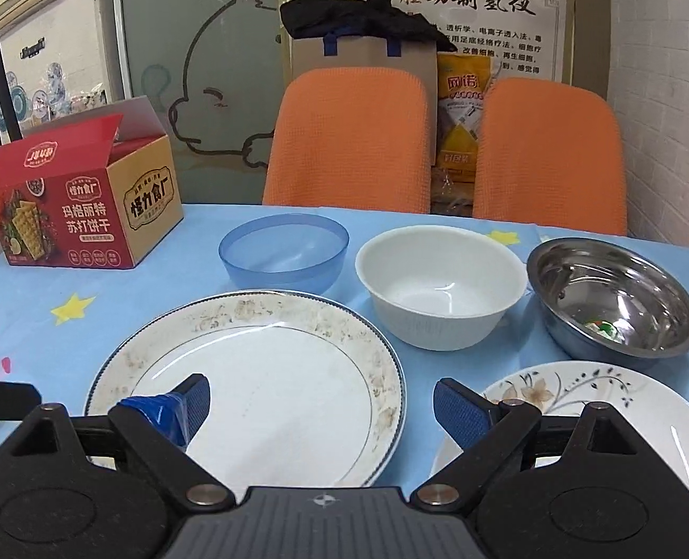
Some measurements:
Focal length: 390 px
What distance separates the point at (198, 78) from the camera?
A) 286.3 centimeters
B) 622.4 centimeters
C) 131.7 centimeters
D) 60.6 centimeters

C

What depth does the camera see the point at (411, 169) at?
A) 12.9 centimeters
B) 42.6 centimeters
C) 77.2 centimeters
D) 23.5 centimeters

C

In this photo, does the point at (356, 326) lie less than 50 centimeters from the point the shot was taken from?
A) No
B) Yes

B

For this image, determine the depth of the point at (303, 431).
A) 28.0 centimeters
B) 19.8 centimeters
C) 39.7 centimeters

B

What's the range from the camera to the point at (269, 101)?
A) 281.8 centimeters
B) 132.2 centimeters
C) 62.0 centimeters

B

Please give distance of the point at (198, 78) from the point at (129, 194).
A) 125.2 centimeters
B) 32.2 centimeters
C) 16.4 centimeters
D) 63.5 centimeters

A

